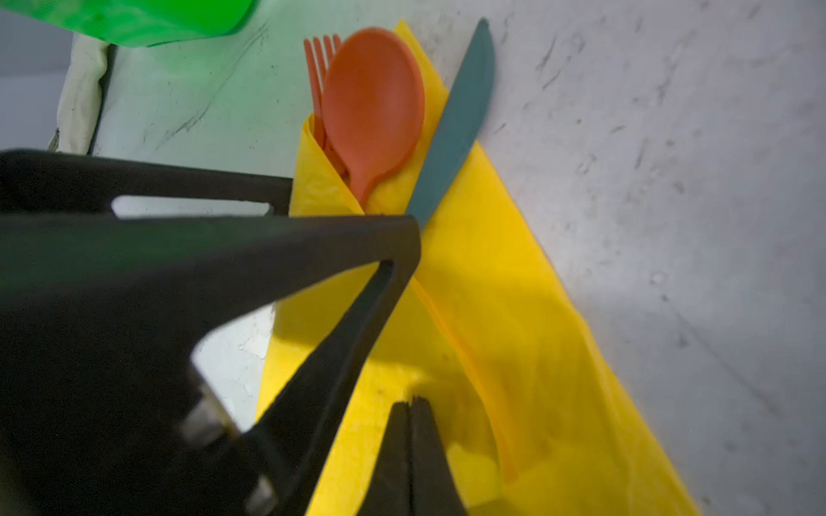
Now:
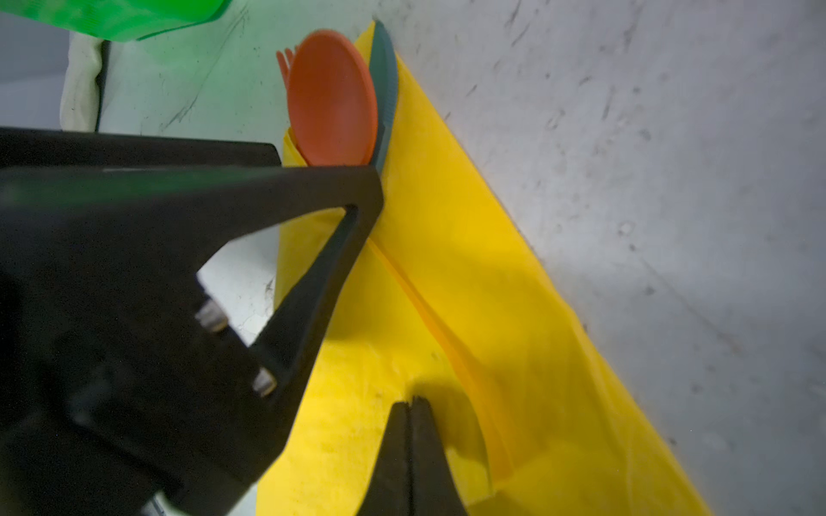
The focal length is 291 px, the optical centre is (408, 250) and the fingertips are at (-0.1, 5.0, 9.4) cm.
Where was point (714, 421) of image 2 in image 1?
[746, 479]
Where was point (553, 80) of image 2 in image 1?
[584, 125]
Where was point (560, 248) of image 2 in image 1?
[589, 292]
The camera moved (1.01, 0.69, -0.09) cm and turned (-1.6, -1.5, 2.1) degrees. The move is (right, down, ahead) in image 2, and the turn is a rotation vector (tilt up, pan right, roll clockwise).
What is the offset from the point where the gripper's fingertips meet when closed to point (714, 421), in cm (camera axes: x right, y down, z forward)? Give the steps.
Same point in image 1: (746, 479)
Lens distortion: small
With the camera's turn undone = (746, 479) rotated by (1.6, 1.5, -2.1) degrees = (765, 460)
Shift in x = 765 - 714 = 51 px
Pixels from centre = 765 - 408 = 357 px
Depth = (focal length × move right - pixels from centre × move ahead) / shift = (291 × 1.01 - 357 × (-0.09)) / 51 = (293.91 - (-32.13)) / 51 = 326.04 / 51 = 6.4 cm
Right of the camera ≈ 6.8 cm
Down from the camera ≈ 3.5 cm
Offset = (right, down, depth) - fingertips = (6.8, 3.5, 6.4) - (-0.1, 5.0, 9.4) = (6.9, -1.5, -3.0) cm
Between the fingers? no
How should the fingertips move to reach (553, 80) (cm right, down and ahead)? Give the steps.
Same point in image 1: (584, 125)
Lens distortion: small
With the camera's turn undone = (584, 125) rotated by (1.6, 1.5, -2.1) degrees = (592, 106)
Shift in x = 592 - 553 = 39 px
Pixels from centre = 592 - 408 = 184 px
Depth = (focal length × move right - pixels from centre × move ahead) / shift = (291 × 1.01 - 184 × (-0.09)) / 39 = (293.91 - (-16.56)) / 39 = 310.47 / 39 = 8.0 cm
Right of the camera ≈ 4.0 cm
Down from the camera ≈ -4.4 cm
Offset = (right, down, depth) - fingertips = (4.0, -4.4, 8.0) - (-0.1, 5.0, 9.4) = (4.1, -9.4, -1.4) cm
Between the fingers? no
